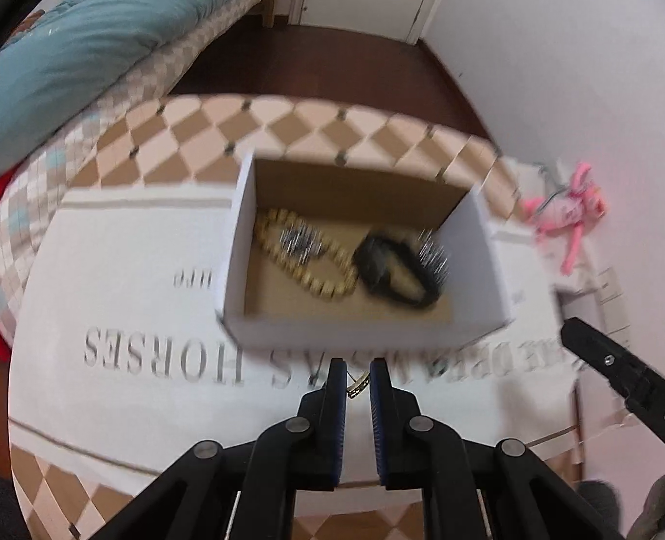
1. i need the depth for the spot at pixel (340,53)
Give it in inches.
54.6 in
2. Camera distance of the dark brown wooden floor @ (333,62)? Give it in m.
1.309 m
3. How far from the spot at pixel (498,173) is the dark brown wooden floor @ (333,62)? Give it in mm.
1376 mm
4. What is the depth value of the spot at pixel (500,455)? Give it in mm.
56 mm
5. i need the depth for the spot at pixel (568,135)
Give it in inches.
26.1 in
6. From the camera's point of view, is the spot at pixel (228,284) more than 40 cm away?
no
